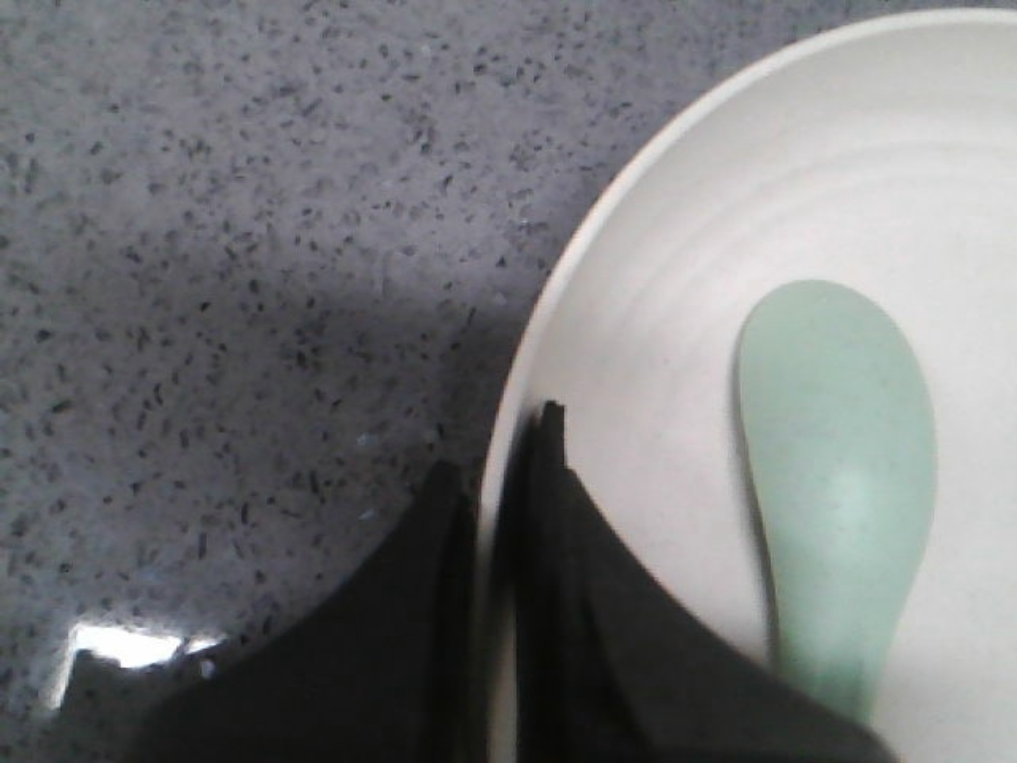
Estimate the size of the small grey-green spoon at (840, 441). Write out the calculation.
Real size ~ 8.0 cm
Edges: (817, 282), (876, 687)
Size in the image = sqrt((876 - 817)**2 + (687 - 282)**2) = 409 px
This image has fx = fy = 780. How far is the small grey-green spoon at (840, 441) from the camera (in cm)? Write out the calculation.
Distance from the camera = focal length * real size / size in the image = 780 * 8.0 / 409 = 15.3 cm
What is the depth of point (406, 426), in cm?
14.2
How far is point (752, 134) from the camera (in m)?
0.146
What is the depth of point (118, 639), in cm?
12.7
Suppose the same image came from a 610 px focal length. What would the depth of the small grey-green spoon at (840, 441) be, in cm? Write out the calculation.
Distance from the camera = focal length * real size / size in the image = 610 * 8.0 / 409 = 11.9 cm
